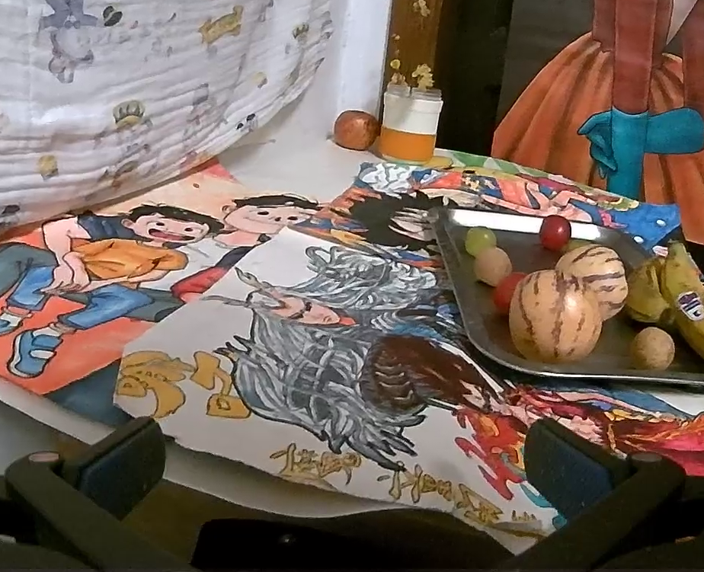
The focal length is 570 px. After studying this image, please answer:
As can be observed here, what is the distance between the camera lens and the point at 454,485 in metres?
0.18

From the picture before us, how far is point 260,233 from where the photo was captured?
436mm

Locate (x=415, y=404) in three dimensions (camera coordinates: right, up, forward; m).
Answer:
(0.026, -0.047, 0.222)

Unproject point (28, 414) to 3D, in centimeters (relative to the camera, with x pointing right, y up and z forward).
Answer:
(-13.0, -5.2, 19.7)

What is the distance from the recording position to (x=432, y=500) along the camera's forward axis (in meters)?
0.17

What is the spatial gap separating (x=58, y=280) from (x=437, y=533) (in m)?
0.25

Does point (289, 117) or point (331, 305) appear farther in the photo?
point (289, 117)

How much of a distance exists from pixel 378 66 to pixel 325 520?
78.3cm

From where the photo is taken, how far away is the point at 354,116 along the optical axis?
31.44 inches

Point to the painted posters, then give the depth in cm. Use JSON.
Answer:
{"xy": [308, 359], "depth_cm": 25.8}

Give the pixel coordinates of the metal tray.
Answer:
[460,246]

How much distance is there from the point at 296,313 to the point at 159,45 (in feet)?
0.77

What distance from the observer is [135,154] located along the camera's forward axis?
39.1cm

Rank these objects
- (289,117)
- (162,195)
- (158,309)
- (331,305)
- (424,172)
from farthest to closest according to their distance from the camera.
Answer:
(289,117)
(424,172)
(162,195)
(331,305)
(158,309)

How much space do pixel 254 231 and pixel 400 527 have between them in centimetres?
31.0

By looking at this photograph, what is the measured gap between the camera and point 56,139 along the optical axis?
0.31 metres

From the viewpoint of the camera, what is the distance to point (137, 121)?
14.88 inches

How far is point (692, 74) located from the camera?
0.85 metres

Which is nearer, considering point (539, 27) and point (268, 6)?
point (268, 6)
